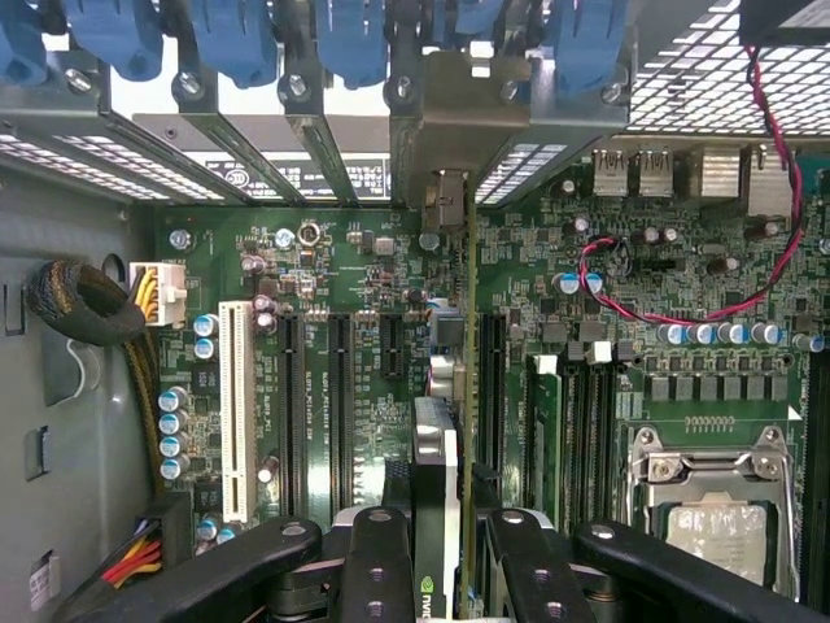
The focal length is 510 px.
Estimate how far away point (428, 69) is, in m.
0.096
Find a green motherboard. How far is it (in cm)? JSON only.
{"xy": [378, 273], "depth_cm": 20.8}
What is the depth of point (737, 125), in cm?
16.3
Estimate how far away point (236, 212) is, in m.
0.205
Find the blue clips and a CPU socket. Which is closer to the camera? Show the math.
Blue clips: pixel (352, 31), depth ≈ 8.4 cm
CPU socket: pixel (713, 508), depth ≈ 21.4 cm
Comparison: 8.4 < 21.4
Closer: blue clips
